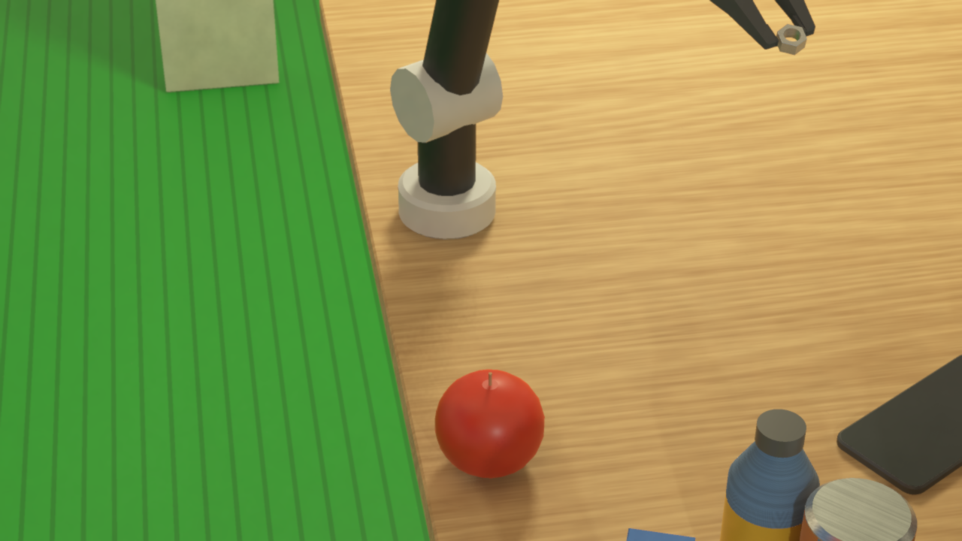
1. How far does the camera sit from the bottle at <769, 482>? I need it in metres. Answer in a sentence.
From the lens, the bottle at <769, 482> is about 1.06 metres away.
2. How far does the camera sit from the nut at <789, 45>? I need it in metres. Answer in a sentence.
From the lens, the nut at <789, 45> is about 1.05 metres away.
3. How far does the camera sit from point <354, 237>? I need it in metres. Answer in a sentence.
From the lens, point <354, 237> is about 2.72 metres away.
